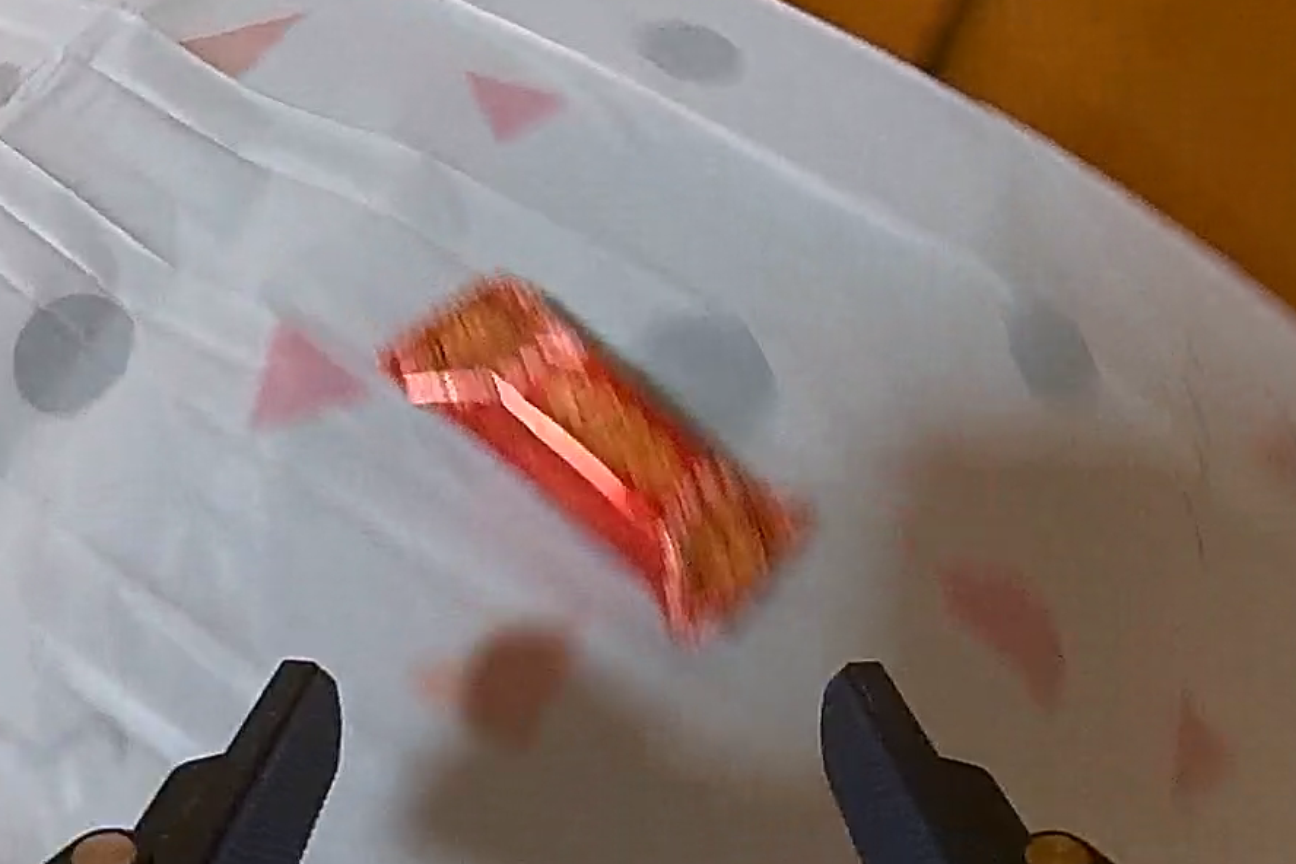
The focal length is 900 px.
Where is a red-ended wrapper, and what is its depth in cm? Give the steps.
Location: (495, 362)
Endpoints: (439, 310), (756, 590)
Span in the image = √((756 - 439)² + (590 - 310)²) = 423 px
Actual span ≈ 8.5 cm
Depth = focal length × actual span / span in the image = 900 × 8.5 / 423 = 18.1 cm
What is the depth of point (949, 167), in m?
0.24
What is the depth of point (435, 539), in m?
0.16
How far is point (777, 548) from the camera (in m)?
0.17
